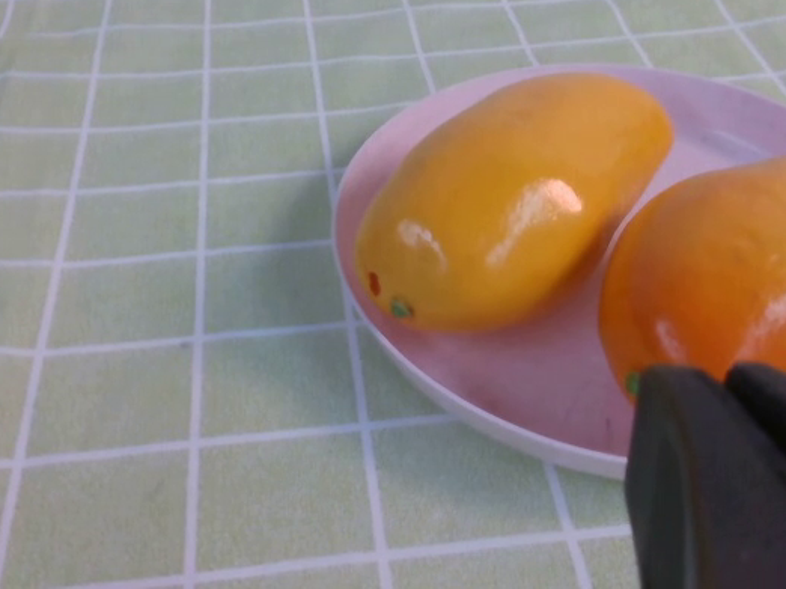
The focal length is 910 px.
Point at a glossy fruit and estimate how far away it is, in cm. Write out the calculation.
Position in the image: (487, 223)
Edge pixels: (442, 127), (582, 268)
Apparent span = sqrt((582 - 442)^2 + (268 - 127)^2) = 199 px
Real span ≈ 5.9 cm
Distance from the camera = focal length * real span / apparent span = 910 * 5.9 / 199 = 27.0 cm
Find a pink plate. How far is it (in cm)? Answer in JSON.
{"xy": [533, 384], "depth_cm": 26.6}
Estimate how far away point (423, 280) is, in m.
0.25
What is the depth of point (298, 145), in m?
0.36
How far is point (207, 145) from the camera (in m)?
0.36
